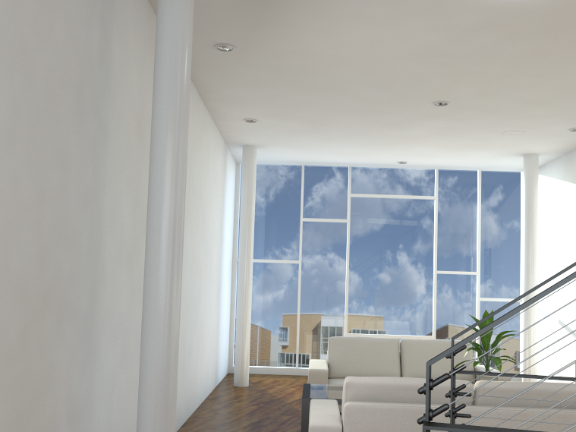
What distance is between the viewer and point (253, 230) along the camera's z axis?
6766mm

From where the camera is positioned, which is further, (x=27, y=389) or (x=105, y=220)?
(x=105, y=220)

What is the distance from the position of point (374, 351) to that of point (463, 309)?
219cm

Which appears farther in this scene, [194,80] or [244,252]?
[244,252]

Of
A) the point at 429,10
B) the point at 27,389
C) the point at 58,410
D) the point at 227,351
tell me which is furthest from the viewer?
the point at 227,351

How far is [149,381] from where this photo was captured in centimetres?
257

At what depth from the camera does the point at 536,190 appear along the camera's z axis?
6.72 m

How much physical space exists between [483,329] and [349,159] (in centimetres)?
600

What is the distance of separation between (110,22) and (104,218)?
802 millimetres

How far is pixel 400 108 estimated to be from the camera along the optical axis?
524 centimetres

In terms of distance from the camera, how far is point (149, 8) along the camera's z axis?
11.4 ft

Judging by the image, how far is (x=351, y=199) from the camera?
307 inches

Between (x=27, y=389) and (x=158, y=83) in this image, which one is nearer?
(x=27, y=389)

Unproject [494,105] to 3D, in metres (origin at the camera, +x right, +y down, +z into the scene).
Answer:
(1.55, -0.83, 5.07)

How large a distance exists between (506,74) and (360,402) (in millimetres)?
2387

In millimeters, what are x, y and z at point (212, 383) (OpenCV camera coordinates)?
(-706, 1562, 6233)

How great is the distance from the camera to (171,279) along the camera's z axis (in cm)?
262

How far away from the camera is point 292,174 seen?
7.85 m

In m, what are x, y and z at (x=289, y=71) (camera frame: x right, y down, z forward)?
(0.01, -0.95, 4.46)

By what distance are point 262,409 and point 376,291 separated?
2.69 m

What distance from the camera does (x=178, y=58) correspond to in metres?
2.71

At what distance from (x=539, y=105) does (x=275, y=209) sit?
3523mm

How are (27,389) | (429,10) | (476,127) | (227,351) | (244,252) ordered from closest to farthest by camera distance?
(27,389) < (429,10) < (476,127) < (244,252) < (227,351)
